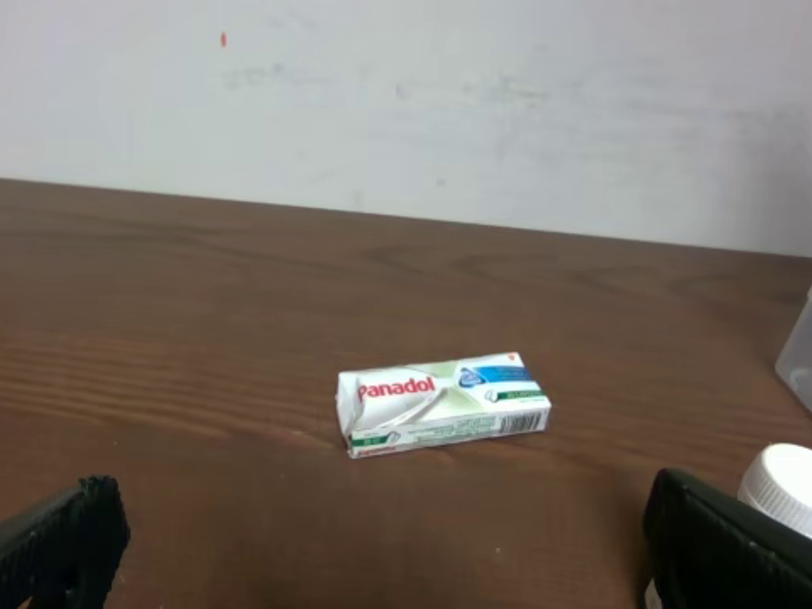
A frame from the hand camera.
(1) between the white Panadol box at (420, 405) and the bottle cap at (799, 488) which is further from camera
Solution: white Panadol box
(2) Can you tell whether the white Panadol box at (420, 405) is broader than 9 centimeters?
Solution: nope
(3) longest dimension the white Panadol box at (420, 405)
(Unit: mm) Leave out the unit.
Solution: 122
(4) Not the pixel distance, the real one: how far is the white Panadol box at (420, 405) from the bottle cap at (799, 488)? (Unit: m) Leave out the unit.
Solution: 0.180
